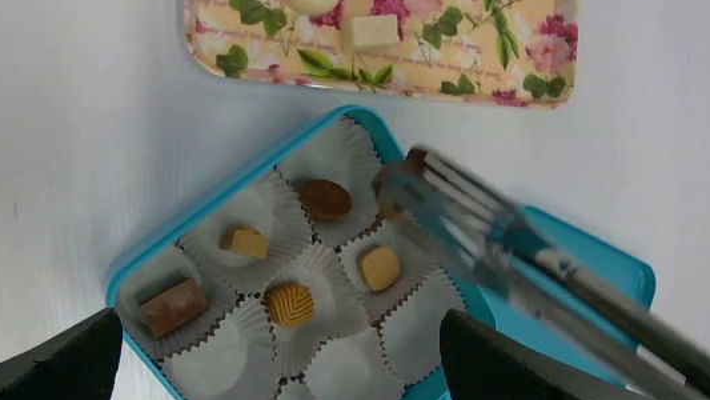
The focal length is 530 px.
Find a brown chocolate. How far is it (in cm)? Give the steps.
Pixel: (171, 310)
Opposite edges: (147, 322), (201, 293)
Span in the image = √((201 - 147)² + (322 - 293)²) = 61 px
True span ≈ 3.4 cm
Distance = focal length · true span / span in the image = 530 · 3.4 / 61 = 29.5 cm
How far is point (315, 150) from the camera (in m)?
0.332
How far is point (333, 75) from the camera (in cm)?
33.7
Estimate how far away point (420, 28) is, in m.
0.355
